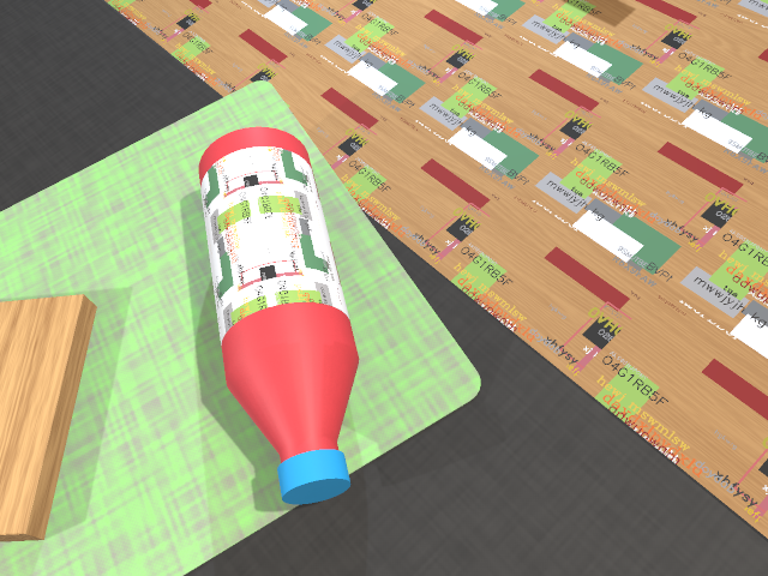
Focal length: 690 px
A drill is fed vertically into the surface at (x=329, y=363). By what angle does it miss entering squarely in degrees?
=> 53
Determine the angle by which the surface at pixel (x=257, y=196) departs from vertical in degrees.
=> 82
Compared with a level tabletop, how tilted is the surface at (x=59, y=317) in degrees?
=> 0
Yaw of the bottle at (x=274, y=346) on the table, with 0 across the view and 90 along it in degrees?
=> 76
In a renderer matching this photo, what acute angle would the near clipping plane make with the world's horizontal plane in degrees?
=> 32
